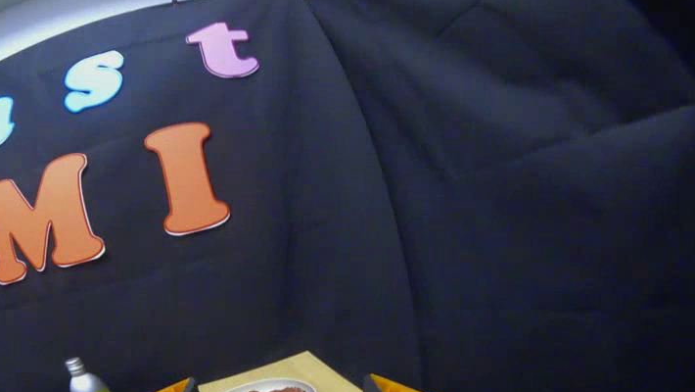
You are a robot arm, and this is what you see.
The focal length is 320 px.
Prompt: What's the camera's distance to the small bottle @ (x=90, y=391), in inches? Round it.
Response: The depth is 10 in.

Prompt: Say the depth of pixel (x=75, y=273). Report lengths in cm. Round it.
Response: That's 52 cm.

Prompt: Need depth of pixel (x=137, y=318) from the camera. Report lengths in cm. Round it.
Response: Somewhere near 56 cm.

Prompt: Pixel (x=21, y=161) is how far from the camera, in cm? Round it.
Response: 50 cm from the camera.

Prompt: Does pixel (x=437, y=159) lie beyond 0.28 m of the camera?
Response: yes

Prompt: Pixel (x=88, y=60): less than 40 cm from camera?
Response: no

